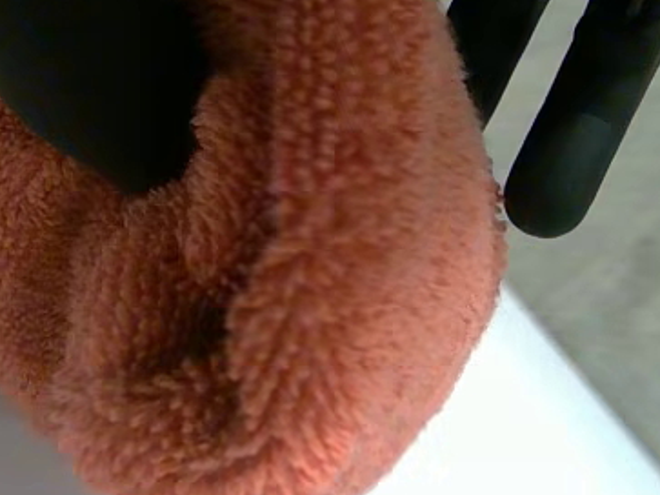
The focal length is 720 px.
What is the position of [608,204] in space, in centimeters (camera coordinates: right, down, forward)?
(24.3, -3.8, 62.5)

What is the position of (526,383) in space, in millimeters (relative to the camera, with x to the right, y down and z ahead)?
(128, 88, 470)

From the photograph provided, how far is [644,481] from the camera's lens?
523mm

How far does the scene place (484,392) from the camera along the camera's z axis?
393 millimetres

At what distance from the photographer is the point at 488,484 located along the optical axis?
311 mm

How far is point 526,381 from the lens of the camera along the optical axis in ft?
1.555

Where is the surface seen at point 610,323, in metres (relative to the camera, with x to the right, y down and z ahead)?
(0.239, 0.064, 0.615)

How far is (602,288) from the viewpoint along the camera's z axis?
0.621 m

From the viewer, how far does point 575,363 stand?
2.059 ft

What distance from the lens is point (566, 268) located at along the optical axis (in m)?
0.638

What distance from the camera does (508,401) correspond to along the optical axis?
41.1 centimetres

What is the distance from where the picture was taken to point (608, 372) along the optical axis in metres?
0.612
